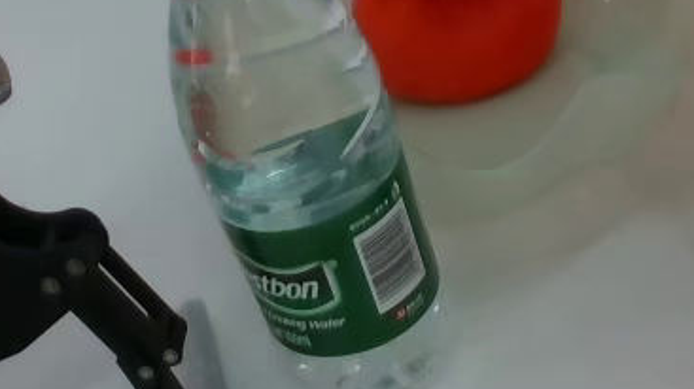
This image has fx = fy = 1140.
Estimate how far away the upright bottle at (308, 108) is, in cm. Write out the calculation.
True size ≈ 5.4 cm
Edge pixels: (190, 150), (381, 83)
Size in pixels = sqrt((381 - 190)^2 + (150 - 83)^2) = 202 px
Depth = focal length * true size / size in pixels = 1140 * 5.4 / 202 = 30.5 cm
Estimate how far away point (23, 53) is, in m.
0.627
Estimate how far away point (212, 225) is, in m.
0.455
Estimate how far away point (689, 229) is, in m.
0.371
